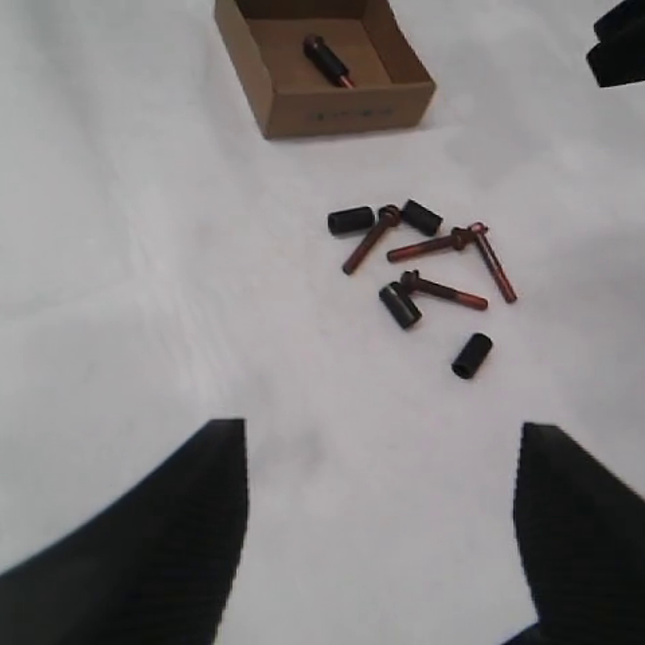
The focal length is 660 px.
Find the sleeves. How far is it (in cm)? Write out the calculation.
Pixel: (472, 355)
Opposite edges: (458, 376), (486, 335)
Size in the image = sqrt((486 - 458)^2 + (376 - 335)^2) = 50 px
True size: about 3.7 cm
Distance from the camera = focal length * true size / size in the image = 660 * 3.7 / 50 = 48.8 cm
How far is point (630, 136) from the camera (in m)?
0.680
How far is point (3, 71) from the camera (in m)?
0.488
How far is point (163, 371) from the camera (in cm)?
41.4
